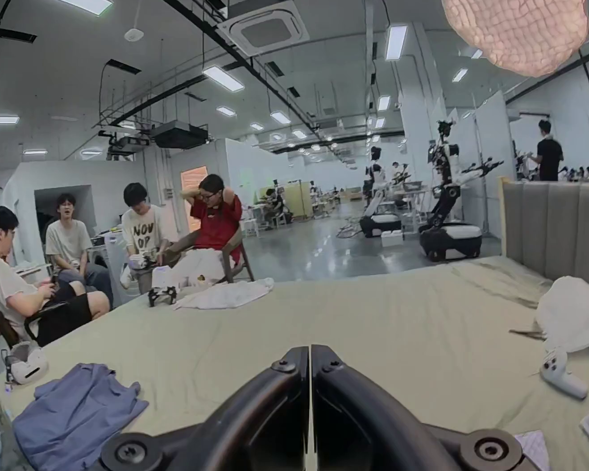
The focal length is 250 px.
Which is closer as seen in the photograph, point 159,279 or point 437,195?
point 159,279

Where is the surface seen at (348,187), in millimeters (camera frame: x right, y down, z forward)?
(1647, -1460, 7550)

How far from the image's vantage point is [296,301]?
0.955m

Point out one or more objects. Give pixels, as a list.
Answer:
- white controller [562,377]
- blue shirt [76,415]

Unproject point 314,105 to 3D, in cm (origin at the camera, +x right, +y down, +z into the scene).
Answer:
(59.9, -432.3, 771.9)

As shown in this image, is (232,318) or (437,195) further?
(437,195)

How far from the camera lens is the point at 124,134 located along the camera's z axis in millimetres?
6245

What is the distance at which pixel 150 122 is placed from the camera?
21.344ft

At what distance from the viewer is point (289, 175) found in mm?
7769

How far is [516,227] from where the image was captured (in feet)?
2.609

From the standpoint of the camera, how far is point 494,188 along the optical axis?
2.498m

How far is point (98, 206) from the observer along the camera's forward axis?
5814mm

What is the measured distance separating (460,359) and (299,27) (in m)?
3.945

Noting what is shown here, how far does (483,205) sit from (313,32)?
5556 mm

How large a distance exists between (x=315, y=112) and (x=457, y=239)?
7.134 m

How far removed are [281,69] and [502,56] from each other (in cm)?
708.3

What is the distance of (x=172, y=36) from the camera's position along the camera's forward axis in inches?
165.82
